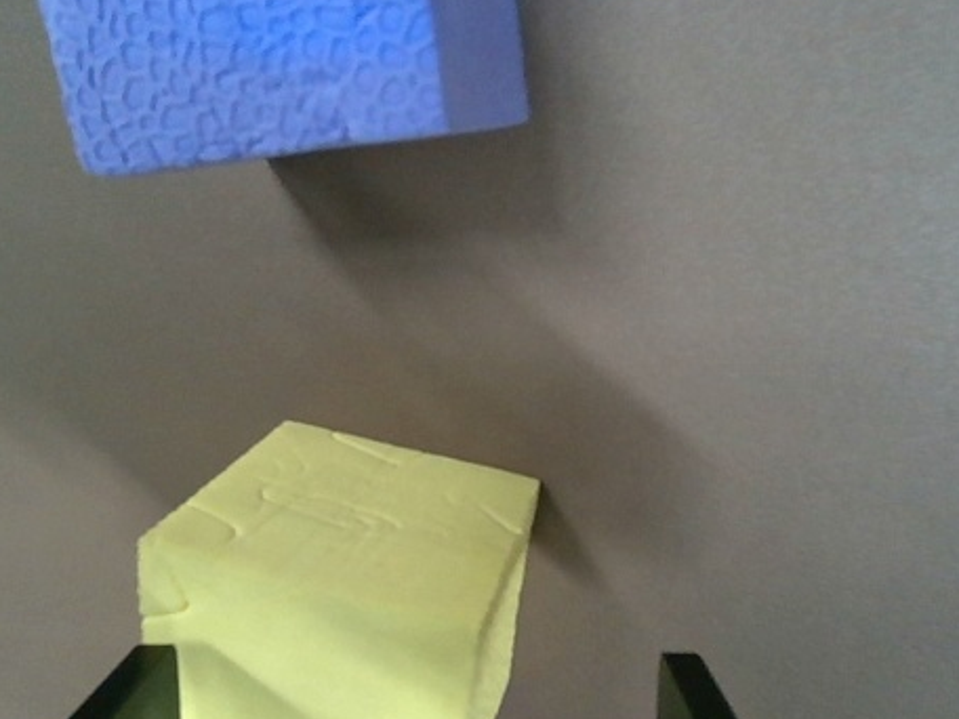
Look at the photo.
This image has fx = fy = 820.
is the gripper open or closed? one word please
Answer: open
From the jaws, how far left or right is the yellow cube at column 343, row 652? Reply in plain English.
Answer: Something like 0.4 in to the left.
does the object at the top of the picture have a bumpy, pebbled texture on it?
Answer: yes, it does
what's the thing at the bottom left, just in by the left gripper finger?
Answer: a yellow block
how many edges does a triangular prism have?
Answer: nine edges
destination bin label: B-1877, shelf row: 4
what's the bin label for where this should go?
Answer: B-1877
Q: Based on the wrist camera image, which vertical direction must the end effector shift to point directly at the yellow cube at column 343, row 652? Reply in plain English.
Answer: Direction: up.
